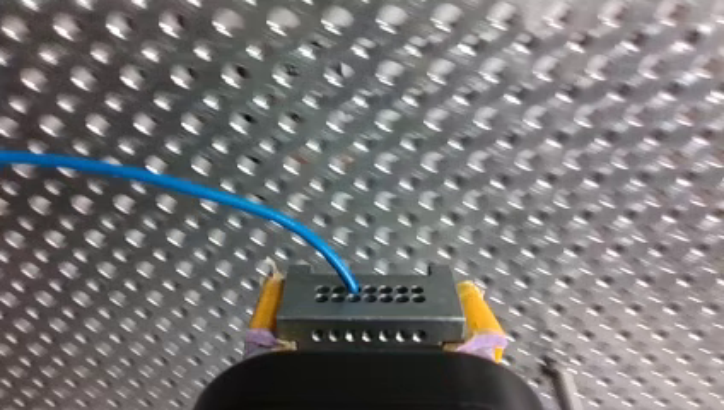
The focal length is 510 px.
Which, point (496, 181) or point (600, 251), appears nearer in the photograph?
point (496, 181)

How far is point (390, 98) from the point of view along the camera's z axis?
0.673 ft

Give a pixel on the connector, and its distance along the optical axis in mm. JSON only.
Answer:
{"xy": [367, 313], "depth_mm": 110}

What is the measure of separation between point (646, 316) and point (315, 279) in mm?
223

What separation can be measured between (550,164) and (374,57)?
0.09 metres

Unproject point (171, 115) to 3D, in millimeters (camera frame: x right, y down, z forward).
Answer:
(-79, -43, 211)

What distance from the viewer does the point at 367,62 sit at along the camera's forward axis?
19.7 centimetres

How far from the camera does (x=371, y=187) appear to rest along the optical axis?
0.753 feet

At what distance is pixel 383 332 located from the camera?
110 millimetres

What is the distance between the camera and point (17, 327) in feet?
0.94

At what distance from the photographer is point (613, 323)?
0.910 feet

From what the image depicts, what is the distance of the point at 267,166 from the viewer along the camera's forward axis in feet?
0.74

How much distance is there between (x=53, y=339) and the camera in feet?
0.96

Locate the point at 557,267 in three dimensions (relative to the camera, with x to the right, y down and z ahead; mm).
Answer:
(95, 24, 254)

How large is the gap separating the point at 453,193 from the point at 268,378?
0.541 ft

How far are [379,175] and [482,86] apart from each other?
0.185 ft

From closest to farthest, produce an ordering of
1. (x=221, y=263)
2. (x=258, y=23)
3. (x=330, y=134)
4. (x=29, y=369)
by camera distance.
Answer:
(x=258, y=23), (x=330, y=134), (x=221, y=263), (x=29, y=369)

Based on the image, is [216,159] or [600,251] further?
[600,251]
